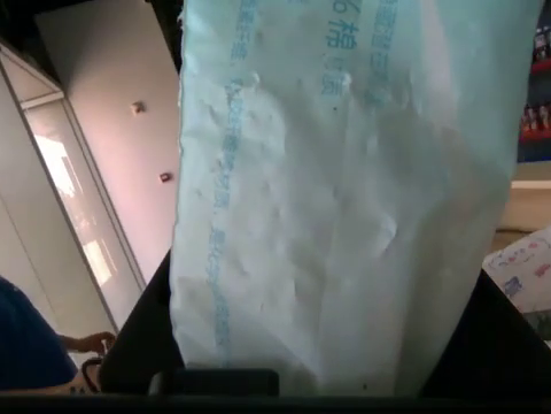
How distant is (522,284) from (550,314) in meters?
0.089

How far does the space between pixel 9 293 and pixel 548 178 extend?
1699mm

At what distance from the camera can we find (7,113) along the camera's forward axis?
3.114m

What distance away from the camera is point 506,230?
1008 mm

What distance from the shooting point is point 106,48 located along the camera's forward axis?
383.9cm

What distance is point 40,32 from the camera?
369.3 cm

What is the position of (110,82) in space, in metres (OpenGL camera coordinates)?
(-1.670, 1.266, -3.870)

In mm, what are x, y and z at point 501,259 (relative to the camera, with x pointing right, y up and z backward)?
(383, -89, -628)

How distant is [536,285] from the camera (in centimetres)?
63.8

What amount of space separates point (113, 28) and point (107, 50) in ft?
0.734

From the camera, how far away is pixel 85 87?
385.4 cm

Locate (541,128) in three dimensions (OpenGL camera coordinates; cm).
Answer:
(170.0, 50.3, -236.0)

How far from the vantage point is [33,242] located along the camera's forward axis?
2.878 meters

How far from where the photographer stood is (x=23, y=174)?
308.5 cm

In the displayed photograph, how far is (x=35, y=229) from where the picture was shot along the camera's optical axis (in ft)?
9.456
